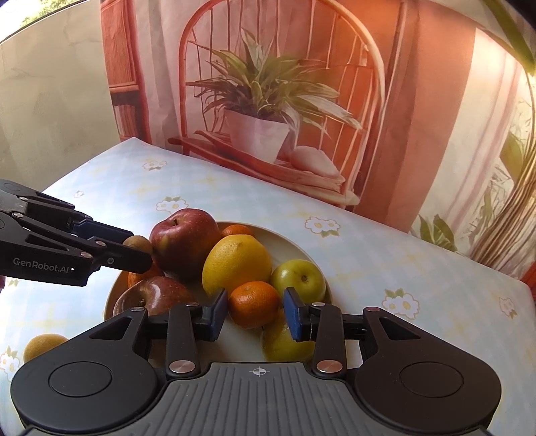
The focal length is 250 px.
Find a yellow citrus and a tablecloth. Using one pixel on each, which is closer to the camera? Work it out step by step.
Yellow citrus: pixel (236, 263), depth ≈ 18.6 cm
Tablecloth: pixel (385, 262), depth ≈ 26.8 cm
Comparison: 18.6 < 26.8
Closer to the camera: yellow citrus
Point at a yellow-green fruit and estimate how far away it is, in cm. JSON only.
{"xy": [285, 342], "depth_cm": 14.4}
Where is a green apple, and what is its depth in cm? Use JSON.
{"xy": [298, 280], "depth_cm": 19.1}
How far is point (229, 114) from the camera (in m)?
0.450
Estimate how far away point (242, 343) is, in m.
0.195
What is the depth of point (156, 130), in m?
0.572
